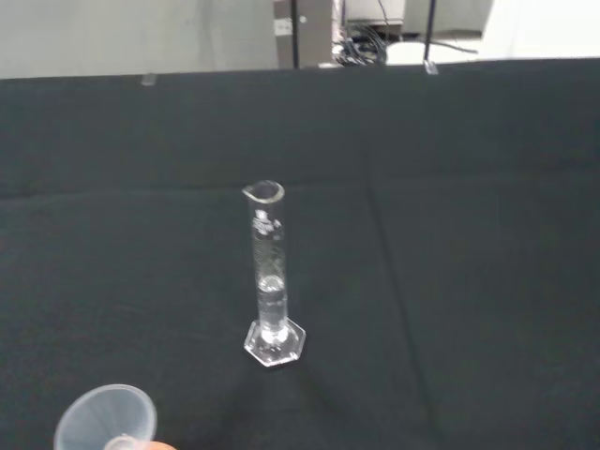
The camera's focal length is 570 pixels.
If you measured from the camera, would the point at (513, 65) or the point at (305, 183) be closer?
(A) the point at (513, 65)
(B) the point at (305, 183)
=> (B)
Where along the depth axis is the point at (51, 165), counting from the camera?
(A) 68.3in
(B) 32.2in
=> (B)
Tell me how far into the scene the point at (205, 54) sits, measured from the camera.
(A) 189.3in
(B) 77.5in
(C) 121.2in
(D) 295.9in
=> (B)
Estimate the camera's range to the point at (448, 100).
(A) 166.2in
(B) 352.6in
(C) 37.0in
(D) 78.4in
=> (C)
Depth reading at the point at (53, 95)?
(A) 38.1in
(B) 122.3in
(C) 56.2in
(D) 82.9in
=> (A)
